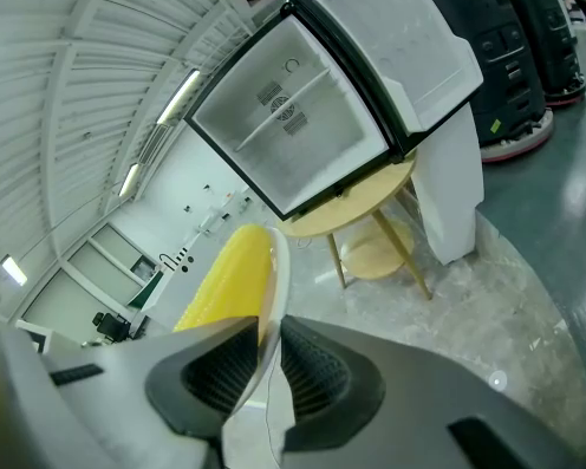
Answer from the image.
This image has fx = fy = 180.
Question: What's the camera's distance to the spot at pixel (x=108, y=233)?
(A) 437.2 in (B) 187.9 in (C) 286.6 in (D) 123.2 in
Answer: D

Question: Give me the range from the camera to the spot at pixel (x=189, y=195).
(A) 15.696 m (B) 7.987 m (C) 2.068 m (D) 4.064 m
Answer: D

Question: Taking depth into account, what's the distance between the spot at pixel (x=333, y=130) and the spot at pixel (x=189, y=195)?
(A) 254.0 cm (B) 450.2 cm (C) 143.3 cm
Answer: B

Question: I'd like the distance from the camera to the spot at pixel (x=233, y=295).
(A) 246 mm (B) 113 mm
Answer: B

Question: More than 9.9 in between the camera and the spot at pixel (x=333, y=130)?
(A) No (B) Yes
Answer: B

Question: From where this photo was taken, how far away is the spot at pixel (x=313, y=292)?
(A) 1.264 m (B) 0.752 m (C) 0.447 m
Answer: A

